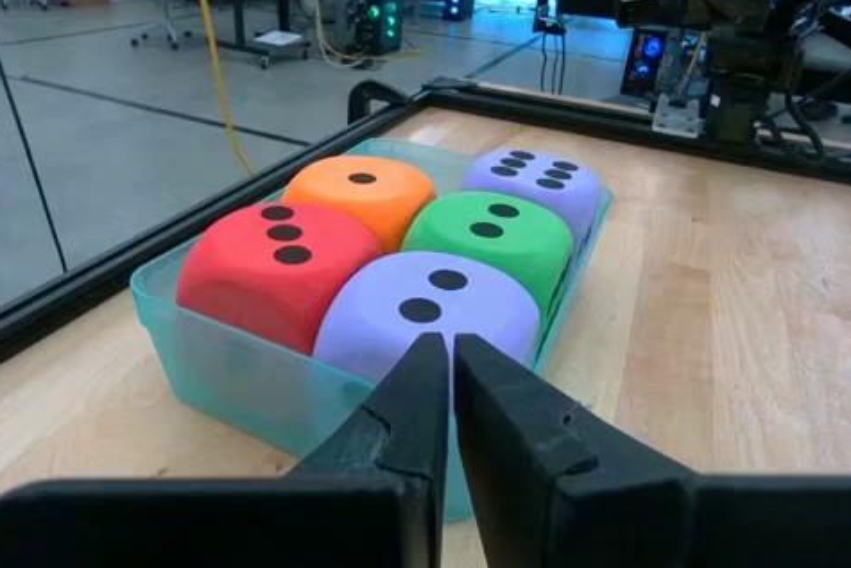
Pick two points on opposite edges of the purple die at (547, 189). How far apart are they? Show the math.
True span ≈ 7.9 cm
Edge pixels: (481, 156), (593, 212)
Span in the image = √((593 − 481)² + (212 − 156)²) = 125 px
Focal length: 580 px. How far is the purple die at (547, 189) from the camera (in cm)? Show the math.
Depth = focal length × true span / span in the image = 580 × 7.9 / 125 = 36.7 cm
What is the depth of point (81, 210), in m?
2.340
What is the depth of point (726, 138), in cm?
65.9
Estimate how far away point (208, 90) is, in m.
3.856
